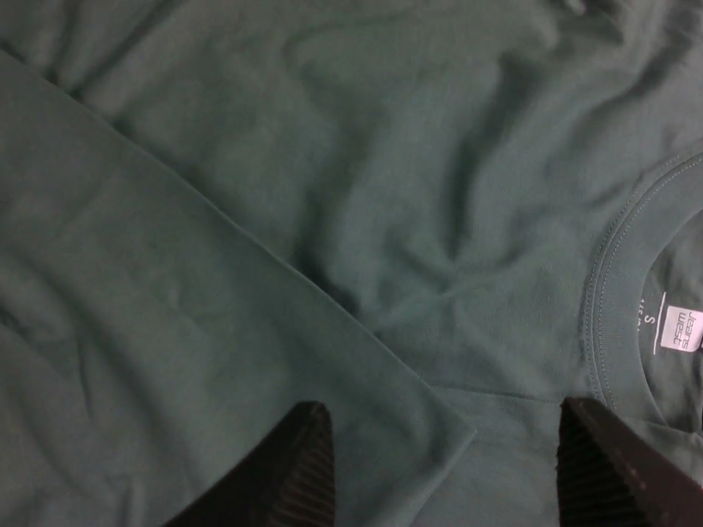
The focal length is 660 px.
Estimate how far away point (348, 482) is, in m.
0.288
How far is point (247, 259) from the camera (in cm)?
28.7
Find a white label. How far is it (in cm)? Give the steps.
Location: (684, 324)
Opposite edges: (679, 350), (688, 309)
Span in pixels = sqrt((688 - 679)**2 + (350 - 309)**2) = 42 px
True span ~ 2.0 cm
Distance = focal length * true span / span in pixels = 660 * 2.0 / 42 = 31.4 cm
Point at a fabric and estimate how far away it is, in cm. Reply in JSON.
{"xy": [524, 167], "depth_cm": 31.1}
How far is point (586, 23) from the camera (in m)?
0.317
